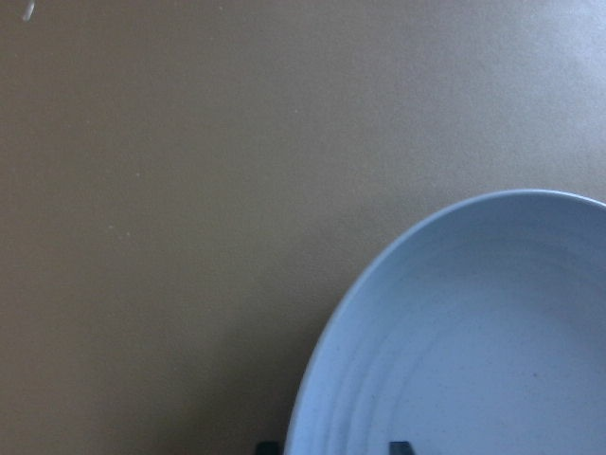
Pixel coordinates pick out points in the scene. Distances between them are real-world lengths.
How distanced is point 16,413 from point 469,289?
0.17 metres

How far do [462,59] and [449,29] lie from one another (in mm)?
18

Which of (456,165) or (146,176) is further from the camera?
(456,165)

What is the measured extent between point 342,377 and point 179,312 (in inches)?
2.54

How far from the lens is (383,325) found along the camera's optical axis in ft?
0.57

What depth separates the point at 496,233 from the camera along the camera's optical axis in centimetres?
18.7

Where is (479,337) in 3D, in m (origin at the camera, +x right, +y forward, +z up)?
(0.075, 0.187, -0.046)

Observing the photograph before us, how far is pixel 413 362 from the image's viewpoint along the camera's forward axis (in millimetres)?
177

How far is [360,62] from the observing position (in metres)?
0.21

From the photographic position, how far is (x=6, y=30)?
171 mm

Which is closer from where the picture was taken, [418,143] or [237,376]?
[237,376]

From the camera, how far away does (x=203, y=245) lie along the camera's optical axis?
0.17 metres

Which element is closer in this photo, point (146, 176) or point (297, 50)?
point (146, 176)

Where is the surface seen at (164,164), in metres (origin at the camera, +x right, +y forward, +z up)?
(-0.055, 0.175, 0.026)

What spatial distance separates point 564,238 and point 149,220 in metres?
0.17

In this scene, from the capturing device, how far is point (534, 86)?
0.24 m

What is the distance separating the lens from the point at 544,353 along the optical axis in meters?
0.19

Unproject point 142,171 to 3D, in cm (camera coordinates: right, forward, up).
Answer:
(-6.3, 17.2, 2.3)

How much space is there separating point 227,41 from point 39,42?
0.07m

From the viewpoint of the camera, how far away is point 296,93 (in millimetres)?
198

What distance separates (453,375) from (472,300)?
0.109 feet
